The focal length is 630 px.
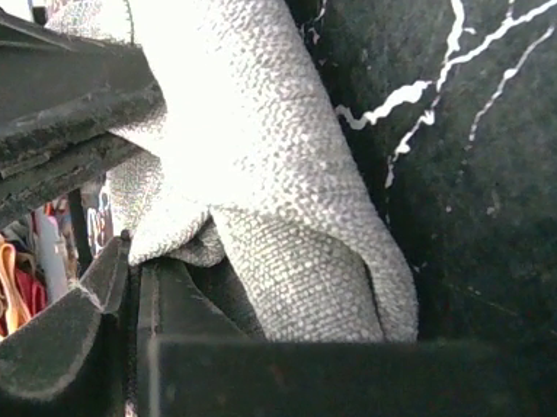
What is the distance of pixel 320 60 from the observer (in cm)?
10.3

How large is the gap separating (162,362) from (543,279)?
5.0cm

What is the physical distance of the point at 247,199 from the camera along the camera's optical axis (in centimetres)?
9.1

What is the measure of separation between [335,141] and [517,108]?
2.8 centimetres

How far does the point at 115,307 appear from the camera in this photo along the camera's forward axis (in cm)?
9.7

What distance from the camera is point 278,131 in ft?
0.299

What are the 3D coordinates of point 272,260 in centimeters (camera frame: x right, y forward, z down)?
(-0.1, 9.2, 0.7)

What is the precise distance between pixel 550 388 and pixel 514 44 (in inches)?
1.43

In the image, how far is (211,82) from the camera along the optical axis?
0.312 feet

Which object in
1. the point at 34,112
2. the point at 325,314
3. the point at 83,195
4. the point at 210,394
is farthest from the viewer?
the point at 83,195

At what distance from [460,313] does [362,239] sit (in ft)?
0.049

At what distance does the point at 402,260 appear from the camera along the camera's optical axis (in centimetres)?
9.0

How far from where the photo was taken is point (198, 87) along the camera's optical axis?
97 mm

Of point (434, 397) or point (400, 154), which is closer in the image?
point (434, 397)

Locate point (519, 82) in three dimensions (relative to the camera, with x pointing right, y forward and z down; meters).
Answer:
(0.025, 0.070, -0.013)

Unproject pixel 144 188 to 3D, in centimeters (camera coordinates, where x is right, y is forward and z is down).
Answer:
(-2.9, 13.3, -0.4)

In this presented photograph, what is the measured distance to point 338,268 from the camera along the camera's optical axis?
0.091 m

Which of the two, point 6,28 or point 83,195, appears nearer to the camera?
point 6,28

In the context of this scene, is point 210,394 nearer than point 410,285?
Yes

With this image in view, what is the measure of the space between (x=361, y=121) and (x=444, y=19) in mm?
22

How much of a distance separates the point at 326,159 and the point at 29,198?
6.5cm

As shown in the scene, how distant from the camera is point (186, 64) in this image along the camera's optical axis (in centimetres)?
9.9

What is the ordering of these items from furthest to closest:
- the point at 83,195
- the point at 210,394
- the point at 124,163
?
the point at 83,195 → the point at 124,163 → the point at 210,394
